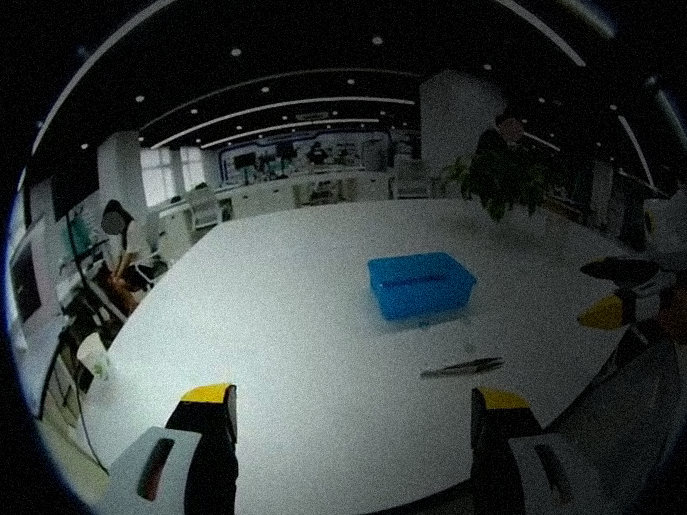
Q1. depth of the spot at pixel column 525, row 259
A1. The camera is 0.52 m from the spot at pixel column 525, row 259.

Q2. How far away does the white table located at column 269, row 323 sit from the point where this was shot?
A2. I'd say 0.35 m.

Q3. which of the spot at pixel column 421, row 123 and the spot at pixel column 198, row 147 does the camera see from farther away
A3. It would be the spot at pixel column 198, row 147.

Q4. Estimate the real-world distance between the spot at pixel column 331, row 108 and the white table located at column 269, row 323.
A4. Somewhere around 5.85 m.

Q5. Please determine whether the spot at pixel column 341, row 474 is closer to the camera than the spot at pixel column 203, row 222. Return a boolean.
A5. true

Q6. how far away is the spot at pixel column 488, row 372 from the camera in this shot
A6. Maybe 0.24 m.

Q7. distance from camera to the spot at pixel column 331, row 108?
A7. I'd say 4.35 m.

